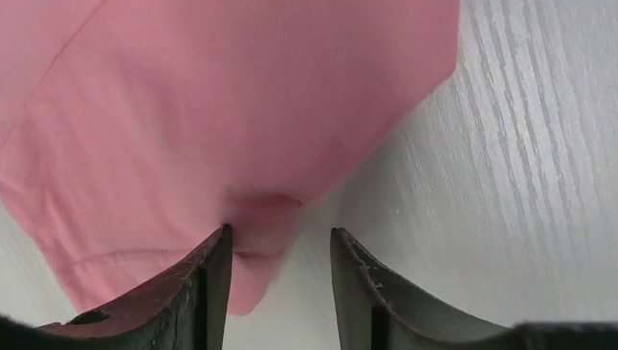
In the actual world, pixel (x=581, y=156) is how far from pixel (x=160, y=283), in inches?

About 5.0 inches

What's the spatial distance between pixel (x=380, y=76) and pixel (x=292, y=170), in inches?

About 1.7 inches

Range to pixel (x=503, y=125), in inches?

About 5.1 inches

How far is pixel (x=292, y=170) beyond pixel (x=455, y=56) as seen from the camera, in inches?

About 0.8 inches

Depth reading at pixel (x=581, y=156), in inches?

About 5.1 inches

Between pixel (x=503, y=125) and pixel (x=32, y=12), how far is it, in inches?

About 6.7 inches

